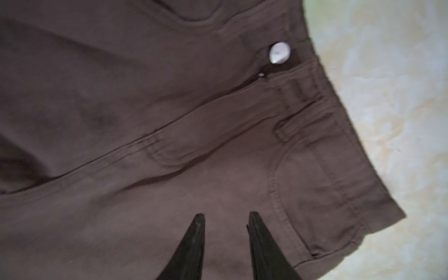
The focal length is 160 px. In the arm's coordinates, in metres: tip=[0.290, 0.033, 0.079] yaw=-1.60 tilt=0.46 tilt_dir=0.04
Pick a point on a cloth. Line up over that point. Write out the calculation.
Cloth: at (148, 132)
Where the gripper would land: (227, 192)
Error right in the image ≈ -0.076 m
Error up in the image ≈ 0.055 m
Image right, in the arm's axes = (cos(yaw), sin(yaw)) = (cos(-1.60), sin(-1.60)) = (-0.029, -1.000)
Image up, in the arm's axes = (-sin(yaw), cos(yaw)) = (1.000, -0.029)
Move = error right × image right + error up × image up = -0.076 × (-0.029, -1.000) + 0.055 × (1.000, -0.029) = (0.057, 0.074) m
New position = tip + move = (0.290, 0.033) + (0.057, 0.074) = (0.347, 0.107) m
Length of the move = √(0.057² + 0.074²) = 0.093 m
Lined up to begin with (within 0.02 m)? 0.093 ≥ 0.02, so no
